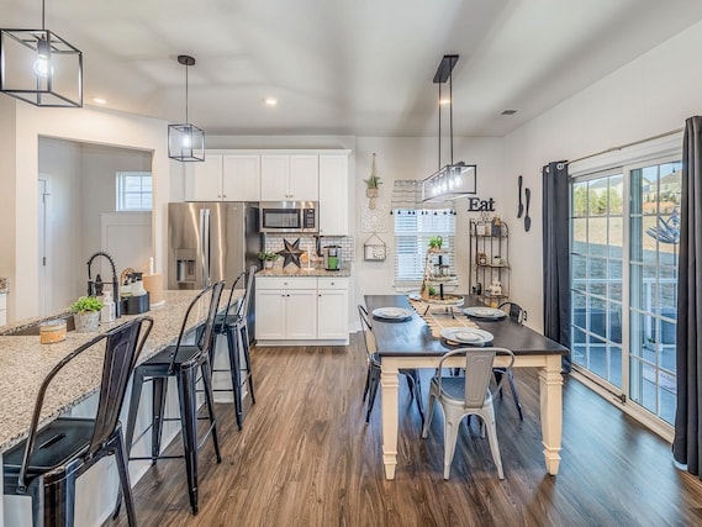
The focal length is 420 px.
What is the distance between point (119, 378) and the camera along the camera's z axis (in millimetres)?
1409

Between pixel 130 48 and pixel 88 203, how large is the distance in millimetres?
3727

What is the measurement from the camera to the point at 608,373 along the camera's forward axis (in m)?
3.62

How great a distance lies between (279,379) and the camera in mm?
4023

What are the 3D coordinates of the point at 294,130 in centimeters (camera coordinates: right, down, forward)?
(-72, -170, 535)

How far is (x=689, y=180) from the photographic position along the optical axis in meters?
2.42

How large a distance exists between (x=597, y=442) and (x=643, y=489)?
1.68 feet

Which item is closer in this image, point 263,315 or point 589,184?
point 589,184

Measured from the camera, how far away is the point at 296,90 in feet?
12.7

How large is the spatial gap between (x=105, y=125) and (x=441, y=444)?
4.58m

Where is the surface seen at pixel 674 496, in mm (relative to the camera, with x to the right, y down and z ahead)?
(1710, 1233, 2199)

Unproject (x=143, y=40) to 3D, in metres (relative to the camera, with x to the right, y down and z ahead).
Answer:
(-1.42, -1.53, 2.90)

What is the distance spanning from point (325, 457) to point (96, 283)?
1.72m

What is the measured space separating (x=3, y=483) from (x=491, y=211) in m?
5.65

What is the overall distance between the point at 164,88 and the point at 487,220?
423 centimetres

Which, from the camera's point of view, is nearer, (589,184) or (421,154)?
(589,184)

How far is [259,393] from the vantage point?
3688mm

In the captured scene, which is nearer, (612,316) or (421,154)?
(612,316)

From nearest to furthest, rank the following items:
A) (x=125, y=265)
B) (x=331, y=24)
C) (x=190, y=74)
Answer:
1. (x=331, y=24)
2. (x=190, y=74)
3. (x=125, y=265)

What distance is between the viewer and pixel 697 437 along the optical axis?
92.4 inches

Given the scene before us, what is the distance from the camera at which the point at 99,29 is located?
275 cm

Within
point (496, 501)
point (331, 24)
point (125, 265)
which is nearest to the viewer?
point (496, 501)

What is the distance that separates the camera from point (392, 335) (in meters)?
2.64
